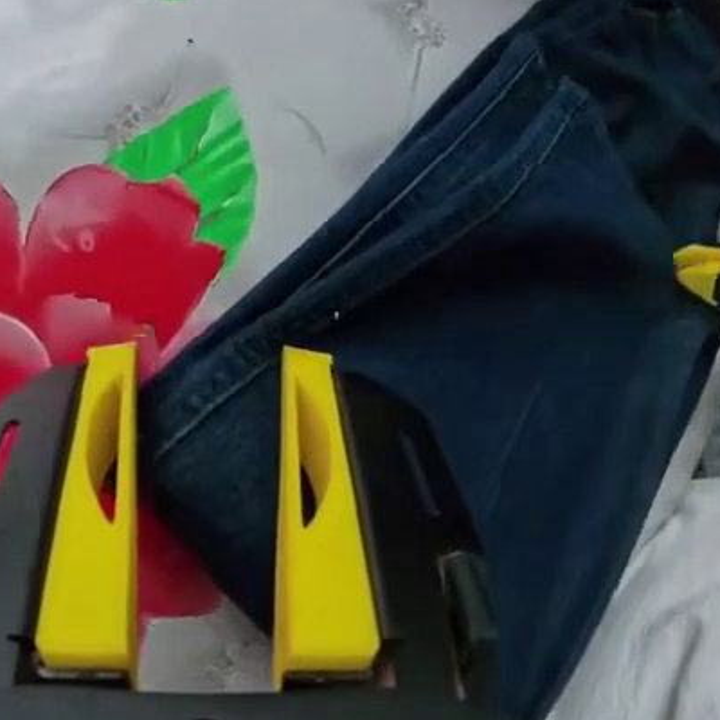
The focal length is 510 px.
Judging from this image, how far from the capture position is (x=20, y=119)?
0.142m

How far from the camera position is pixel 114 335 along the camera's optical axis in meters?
0.154

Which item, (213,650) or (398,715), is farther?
(213,650)

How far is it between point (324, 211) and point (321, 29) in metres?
0.098

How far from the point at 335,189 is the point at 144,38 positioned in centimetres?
10.3

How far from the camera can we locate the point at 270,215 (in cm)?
18.9

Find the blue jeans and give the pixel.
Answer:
(501, 265)

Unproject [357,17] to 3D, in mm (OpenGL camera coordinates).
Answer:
(8, 174, -228)

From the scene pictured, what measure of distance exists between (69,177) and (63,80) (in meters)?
0.043

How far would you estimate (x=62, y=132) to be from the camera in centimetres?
15.0

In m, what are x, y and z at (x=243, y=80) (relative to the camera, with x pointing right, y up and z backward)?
(-0.043, 0.118, -0.190)

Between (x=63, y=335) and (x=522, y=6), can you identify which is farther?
(x=522, y=6)

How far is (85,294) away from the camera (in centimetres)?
15.1

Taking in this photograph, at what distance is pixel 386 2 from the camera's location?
0.241 m

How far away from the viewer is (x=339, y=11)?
0.222 meters

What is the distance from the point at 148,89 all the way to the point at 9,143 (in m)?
0.059

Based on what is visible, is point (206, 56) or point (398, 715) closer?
point (398, 715)

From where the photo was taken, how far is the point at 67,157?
0.494ft
